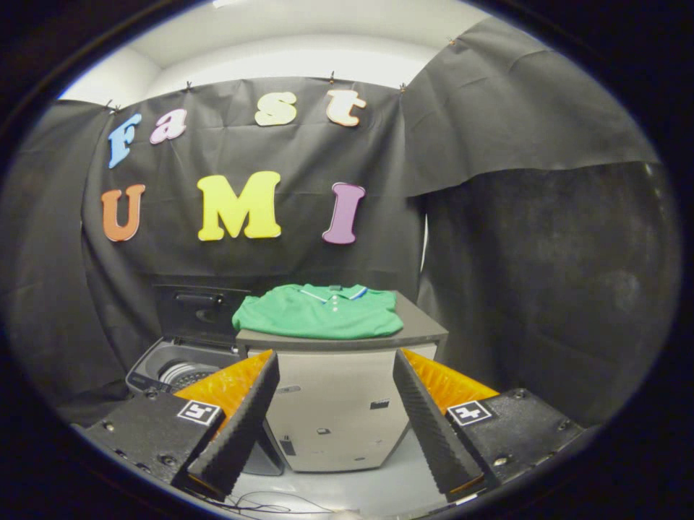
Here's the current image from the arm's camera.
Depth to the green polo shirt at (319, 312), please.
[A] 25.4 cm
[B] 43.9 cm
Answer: B
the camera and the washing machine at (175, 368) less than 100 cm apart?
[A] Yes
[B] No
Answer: A
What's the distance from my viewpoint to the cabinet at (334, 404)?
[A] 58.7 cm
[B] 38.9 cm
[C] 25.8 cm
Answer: B
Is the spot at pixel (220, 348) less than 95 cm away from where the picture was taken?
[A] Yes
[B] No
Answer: A
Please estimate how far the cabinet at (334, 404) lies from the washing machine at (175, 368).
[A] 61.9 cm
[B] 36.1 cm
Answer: A
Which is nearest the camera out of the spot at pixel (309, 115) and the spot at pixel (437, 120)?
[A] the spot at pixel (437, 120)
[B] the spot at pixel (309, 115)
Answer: A
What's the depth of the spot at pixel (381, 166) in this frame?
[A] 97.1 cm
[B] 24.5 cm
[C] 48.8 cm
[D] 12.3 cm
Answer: A
